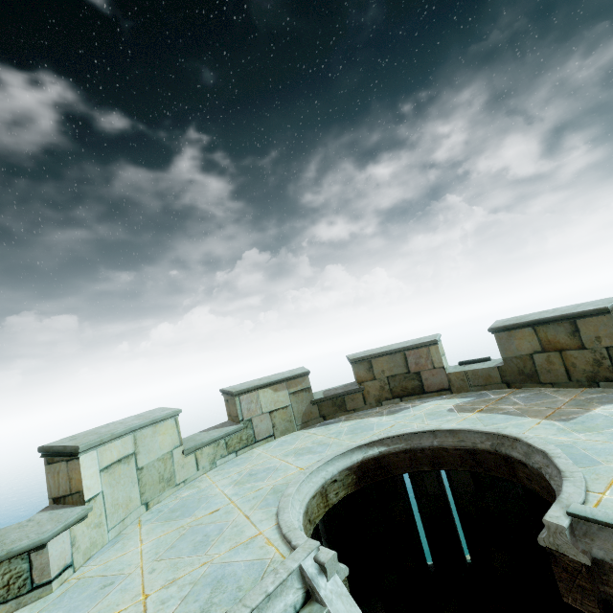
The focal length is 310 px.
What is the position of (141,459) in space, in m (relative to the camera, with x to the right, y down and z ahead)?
(-2.86, 2.64, 5.30)

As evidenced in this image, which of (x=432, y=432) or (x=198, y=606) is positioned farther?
(x=432, y=432)

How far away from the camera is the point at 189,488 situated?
18.9 ft

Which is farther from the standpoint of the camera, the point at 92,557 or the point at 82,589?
the point at 92,557

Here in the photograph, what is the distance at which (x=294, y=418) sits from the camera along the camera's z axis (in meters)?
8.05

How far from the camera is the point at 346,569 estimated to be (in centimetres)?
289

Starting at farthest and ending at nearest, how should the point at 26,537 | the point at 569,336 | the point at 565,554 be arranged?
the point at 569,336, the point at 26,537, the point at 565,554

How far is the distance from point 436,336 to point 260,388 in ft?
15.9

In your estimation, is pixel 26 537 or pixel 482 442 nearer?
pixel 26 537

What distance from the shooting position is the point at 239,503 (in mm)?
4551

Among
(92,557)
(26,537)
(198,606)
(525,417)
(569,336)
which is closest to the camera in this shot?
(198,606)

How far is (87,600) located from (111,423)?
9.02 feet

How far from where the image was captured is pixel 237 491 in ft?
16.4

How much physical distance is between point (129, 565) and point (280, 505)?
184cm

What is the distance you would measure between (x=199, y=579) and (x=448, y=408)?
554 cm

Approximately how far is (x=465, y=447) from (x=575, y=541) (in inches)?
105

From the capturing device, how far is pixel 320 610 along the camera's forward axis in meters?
2.52

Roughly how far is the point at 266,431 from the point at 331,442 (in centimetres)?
204

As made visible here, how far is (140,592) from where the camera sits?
308cm

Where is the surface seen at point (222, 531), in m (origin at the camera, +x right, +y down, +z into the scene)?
(-1.06, 2.84, 3.87)

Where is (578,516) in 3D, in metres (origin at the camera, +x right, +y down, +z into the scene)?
(2.23, 1.73, 2.52)

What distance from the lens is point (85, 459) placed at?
170 inches

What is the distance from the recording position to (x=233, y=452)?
699 centimetres
